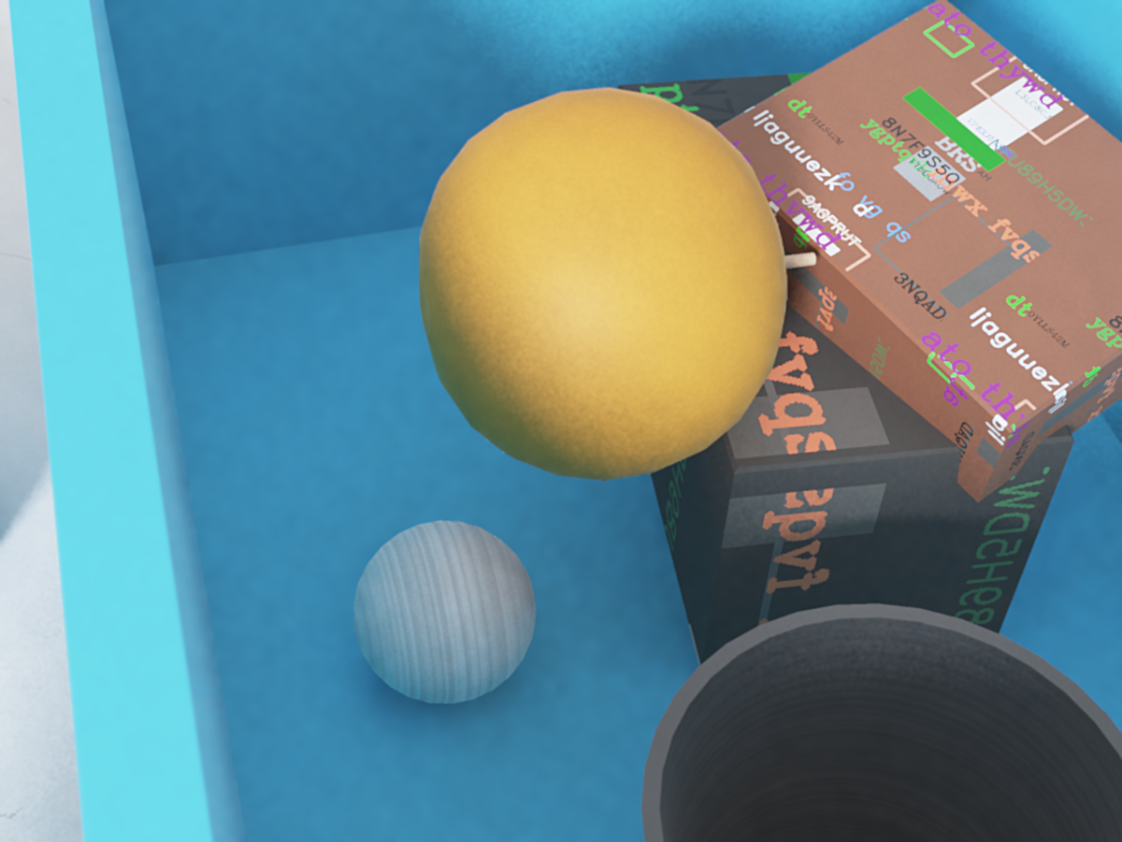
Prompt: Is it the ball at x=444, y=612 or the spot at pixel x=761, y=638 that's closer to the camera?
Response: the spot at pixel x=761, y=638

Prompt: quick check: the spot at pixel x=414, y=224 or the spot at pixel x=161, y=593 closer to cam?
Response: the spot at pixel x=161, y=593

Prompt: In three-dimensional space, how far apart are the spot at pixel x=761, y=638 and the spot at pixel x=157, y=416? [centimeters]
Response: 11.6 cm

Prompt: So how far away from us is the spot at pixel x=266, y=74 in this picture? [centimeters]
Response: 43.2 cm

Prompt: is the spot at pixel x=167, y=212 nearer to camera compared to the spot at pixel x=611, y=623
Response: no

Prompt: Can you tell how far the spot at pixel x=157, y=416 is from the camera? [centimeters]
Response: 23.9 cm

